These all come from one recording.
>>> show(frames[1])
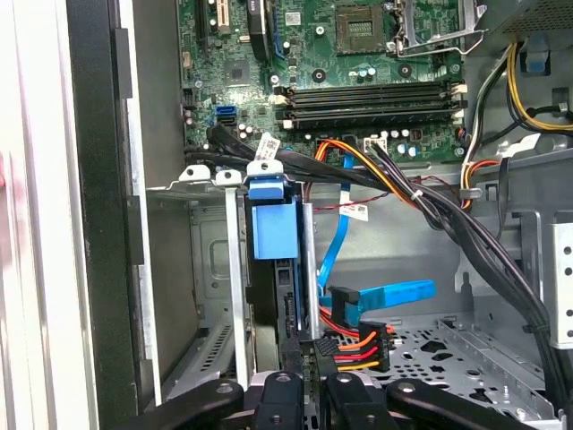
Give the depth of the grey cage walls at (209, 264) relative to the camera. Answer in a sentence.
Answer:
That's 33 cm.
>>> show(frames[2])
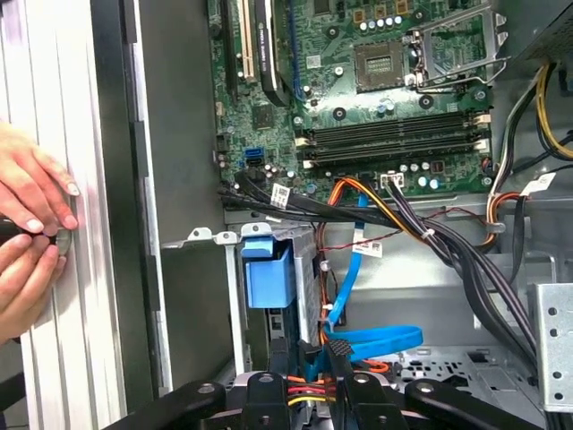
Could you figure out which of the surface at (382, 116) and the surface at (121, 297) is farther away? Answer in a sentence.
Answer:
I think the surface at (382, 116).
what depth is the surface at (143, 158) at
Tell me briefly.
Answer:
Around 20 cm.
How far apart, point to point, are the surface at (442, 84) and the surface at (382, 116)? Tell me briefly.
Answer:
5 cm
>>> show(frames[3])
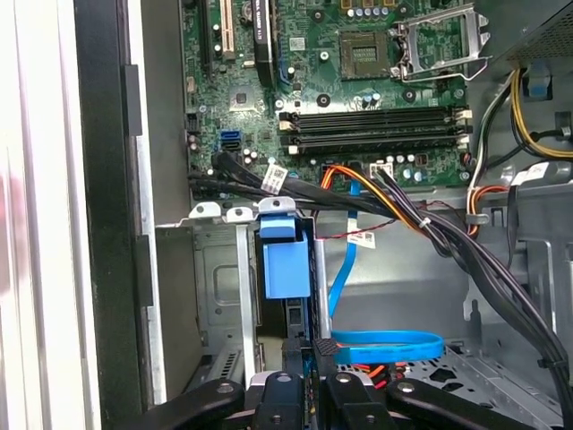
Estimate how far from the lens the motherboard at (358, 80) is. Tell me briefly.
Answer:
Depth: 31 cm.
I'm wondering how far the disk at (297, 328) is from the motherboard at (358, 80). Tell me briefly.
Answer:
23 cm
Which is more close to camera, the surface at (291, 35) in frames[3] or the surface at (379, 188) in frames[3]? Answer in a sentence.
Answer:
The surface at (379, 188) in frames[3] is closer to the camera.
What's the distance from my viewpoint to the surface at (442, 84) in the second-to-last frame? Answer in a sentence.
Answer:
The depth is 30 cm.
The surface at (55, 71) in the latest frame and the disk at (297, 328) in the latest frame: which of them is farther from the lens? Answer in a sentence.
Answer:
I'd go with the surface at (55, 71) in the latest frame.
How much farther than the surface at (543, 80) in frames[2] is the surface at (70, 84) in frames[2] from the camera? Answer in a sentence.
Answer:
The gap is 14 cm.
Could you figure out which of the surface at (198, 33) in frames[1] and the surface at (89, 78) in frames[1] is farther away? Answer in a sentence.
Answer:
That would be the surface at (198, 33) in frames[1].
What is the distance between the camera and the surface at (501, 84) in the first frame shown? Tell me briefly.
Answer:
Around 31 cm.
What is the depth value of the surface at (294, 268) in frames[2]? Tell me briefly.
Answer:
Looks like 21 cm.
